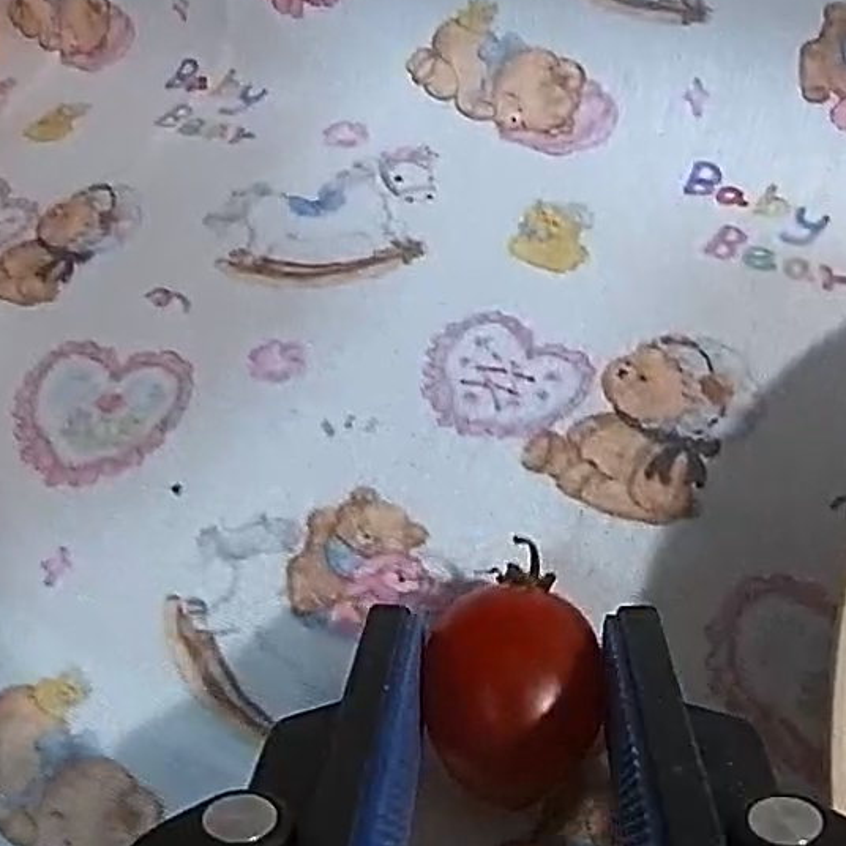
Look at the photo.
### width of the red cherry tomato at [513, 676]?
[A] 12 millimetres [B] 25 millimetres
[B]

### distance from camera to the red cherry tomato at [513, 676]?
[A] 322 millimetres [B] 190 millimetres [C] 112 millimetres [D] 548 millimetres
[C]

